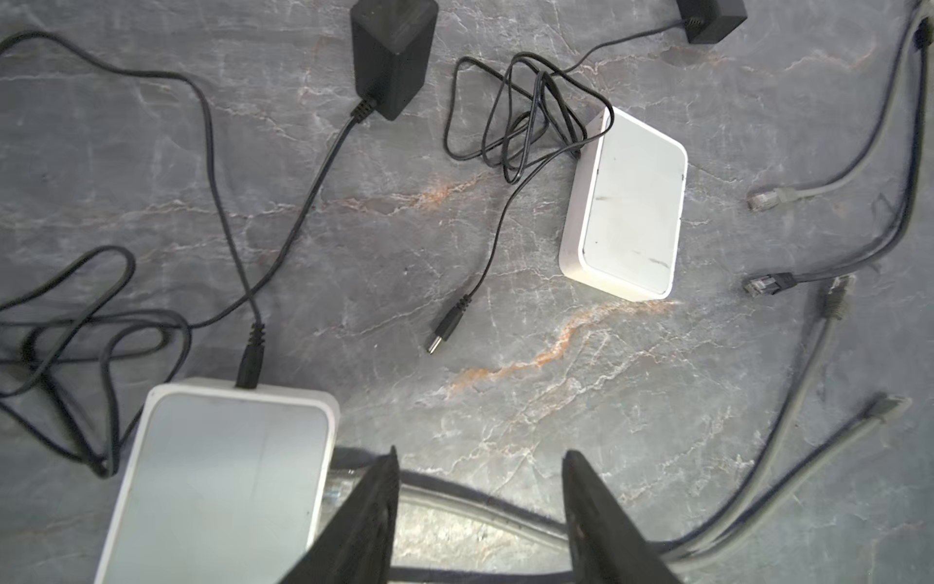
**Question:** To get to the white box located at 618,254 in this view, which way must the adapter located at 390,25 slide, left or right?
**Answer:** Right.

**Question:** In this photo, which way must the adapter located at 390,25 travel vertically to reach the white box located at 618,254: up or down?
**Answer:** Down.

